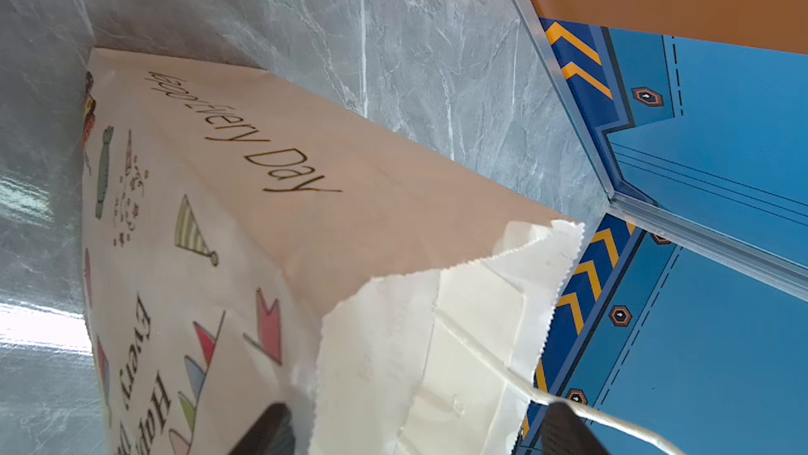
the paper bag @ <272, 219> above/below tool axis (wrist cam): Up 2.8 cm
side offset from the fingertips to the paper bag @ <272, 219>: Left 4.0 cm
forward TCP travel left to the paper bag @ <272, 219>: 3.7 cm
